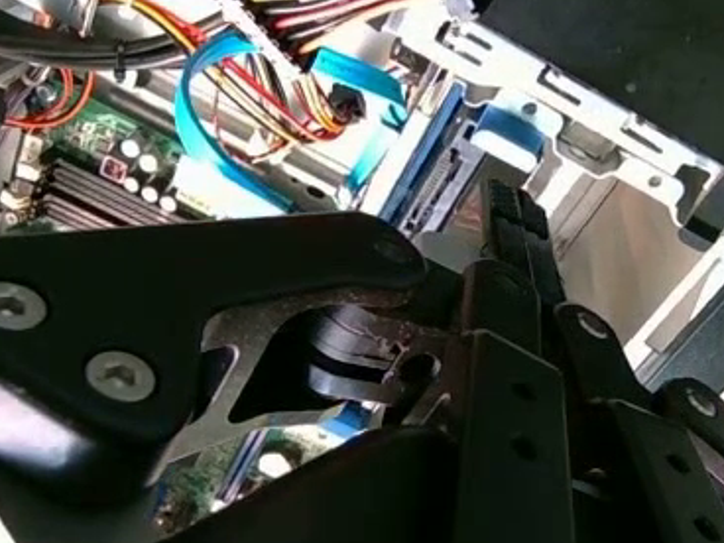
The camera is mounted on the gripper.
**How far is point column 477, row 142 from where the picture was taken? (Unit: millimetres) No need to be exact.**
186

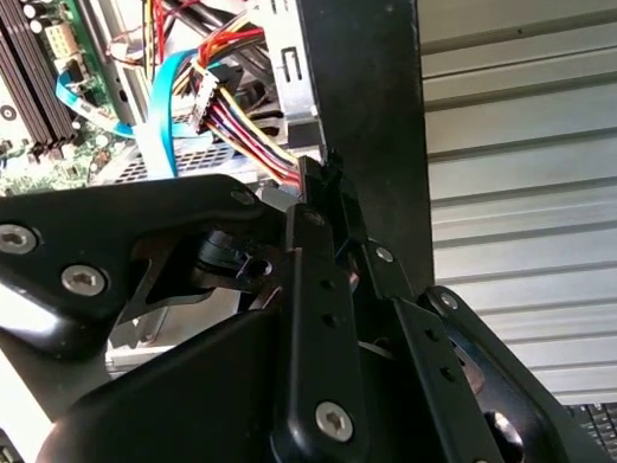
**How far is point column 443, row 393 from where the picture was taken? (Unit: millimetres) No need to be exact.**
82

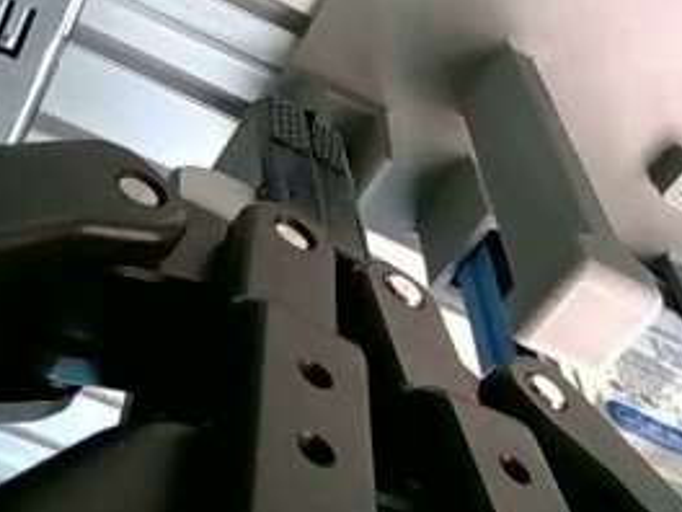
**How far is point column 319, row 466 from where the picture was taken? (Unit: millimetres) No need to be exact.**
83

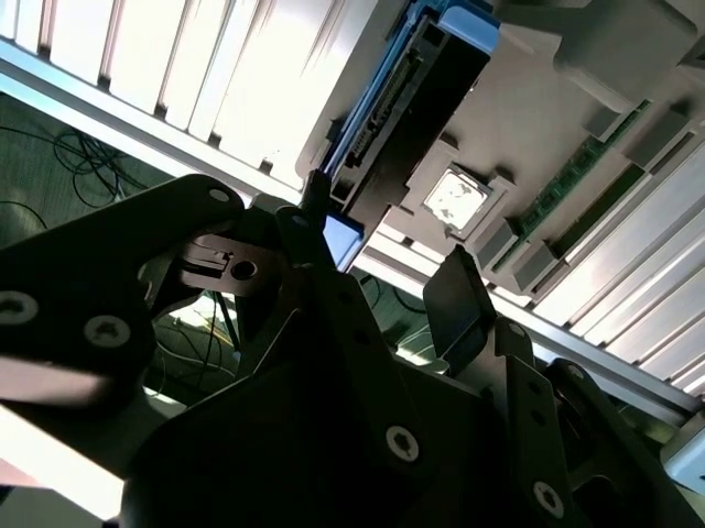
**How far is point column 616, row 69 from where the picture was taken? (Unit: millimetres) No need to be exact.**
132

